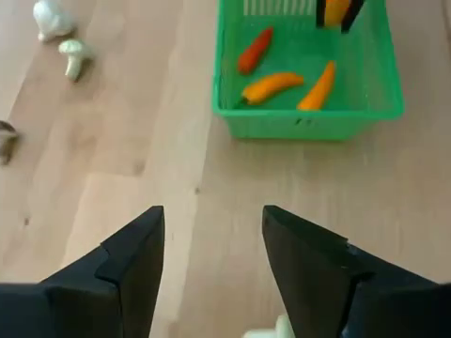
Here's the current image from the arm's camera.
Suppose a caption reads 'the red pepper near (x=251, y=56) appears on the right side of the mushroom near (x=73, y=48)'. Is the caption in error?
No
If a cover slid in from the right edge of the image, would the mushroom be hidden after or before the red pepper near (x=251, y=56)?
After
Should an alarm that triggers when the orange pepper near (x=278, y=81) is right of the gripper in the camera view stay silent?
No
